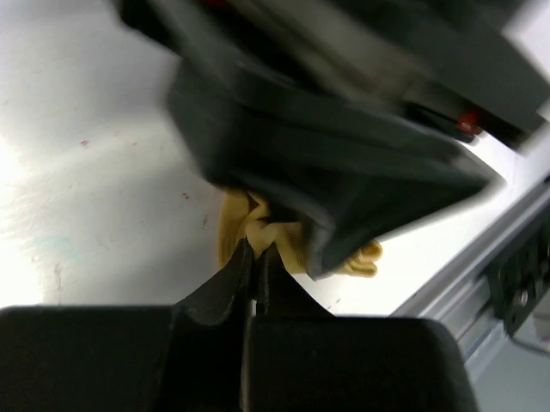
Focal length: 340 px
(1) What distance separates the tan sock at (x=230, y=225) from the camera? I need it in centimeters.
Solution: ~14.7 cm
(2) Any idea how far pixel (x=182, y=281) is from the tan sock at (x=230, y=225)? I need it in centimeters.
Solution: ~3.2 cm
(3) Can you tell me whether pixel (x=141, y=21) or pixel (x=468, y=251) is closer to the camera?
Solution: pixel (x=141, y=21)
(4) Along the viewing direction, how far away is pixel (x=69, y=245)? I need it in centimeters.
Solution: ~12.3 cm
